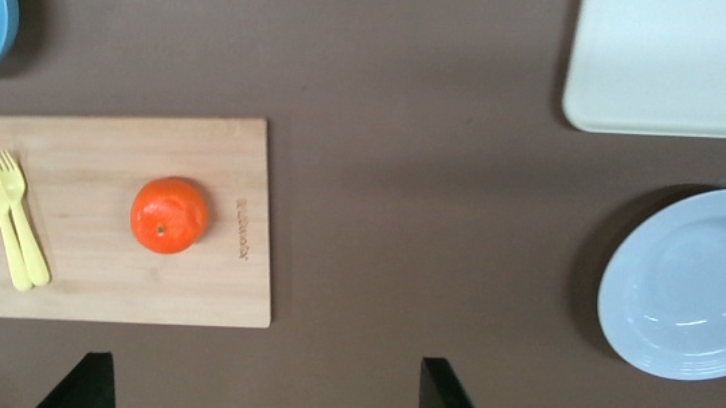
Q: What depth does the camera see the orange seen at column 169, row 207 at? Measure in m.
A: It's 0.496 metres away.
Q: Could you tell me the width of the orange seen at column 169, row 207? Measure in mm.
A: Best guess: 73 millimetres.
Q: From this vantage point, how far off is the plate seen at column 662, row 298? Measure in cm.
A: Its depth is about 55.9 centimetres.
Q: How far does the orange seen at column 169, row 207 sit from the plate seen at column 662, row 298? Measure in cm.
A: About 53.0 centimetres.
